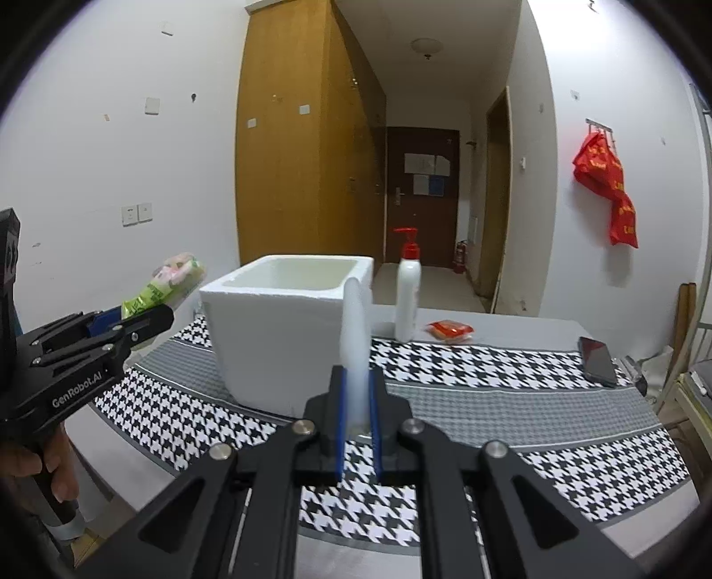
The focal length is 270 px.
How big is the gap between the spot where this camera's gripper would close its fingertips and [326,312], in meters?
0.12

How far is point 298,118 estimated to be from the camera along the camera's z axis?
127.5 centimetres

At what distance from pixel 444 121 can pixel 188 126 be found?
341.8 cm

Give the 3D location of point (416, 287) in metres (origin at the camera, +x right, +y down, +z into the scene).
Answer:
(0.101, -0.025, 0.451)

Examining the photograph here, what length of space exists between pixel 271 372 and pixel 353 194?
81.84 inches

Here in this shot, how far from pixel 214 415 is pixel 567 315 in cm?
164.9

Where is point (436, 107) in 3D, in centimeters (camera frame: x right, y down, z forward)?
(114.8, -279.2, 304.3)

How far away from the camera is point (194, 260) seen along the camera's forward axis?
0.541ft

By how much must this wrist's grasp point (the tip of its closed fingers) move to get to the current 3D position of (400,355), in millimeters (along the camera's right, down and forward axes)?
(73, 51, 317)

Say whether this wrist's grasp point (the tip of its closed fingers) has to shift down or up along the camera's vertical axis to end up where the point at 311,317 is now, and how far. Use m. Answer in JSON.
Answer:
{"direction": "up", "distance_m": 0.023}

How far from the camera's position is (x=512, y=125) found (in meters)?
1.49

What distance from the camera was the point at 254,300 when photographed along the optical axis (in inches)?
10.07

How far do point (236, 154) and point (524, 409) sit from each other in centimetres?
186.8

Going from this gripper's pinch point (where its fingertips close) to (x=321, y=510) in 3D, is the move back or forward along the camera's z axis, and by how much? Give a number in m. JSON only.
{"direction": "forward", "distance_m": 0.066}

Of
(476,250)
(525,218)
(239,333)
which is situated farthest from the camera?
(476,250)

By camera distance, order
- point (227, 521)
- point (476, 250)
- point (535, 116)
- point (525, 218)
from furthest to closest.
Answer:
point (476, 250)
point (525, 218)
point (535, 116)
point (227, 521)

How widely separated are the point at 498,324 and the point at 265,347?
19.29 inches

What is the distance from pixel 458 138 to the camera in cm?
314.6

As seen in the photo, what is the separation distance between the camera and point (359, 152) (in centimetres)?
215.7

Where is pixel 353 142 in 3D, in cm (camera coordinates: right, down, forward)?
(-2.7, -127.7, 191.1)

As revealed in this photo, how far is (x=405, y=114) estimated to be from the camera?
3203mm

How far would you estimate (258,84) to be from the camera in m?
1.22

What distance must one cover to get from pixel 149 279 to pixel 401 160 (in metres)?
3.53

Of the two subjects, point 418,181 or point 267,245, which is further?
point 418,181

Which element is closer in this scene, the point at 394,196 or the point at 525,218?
the point at 525,218

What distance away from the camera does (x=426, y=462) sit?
61 mm
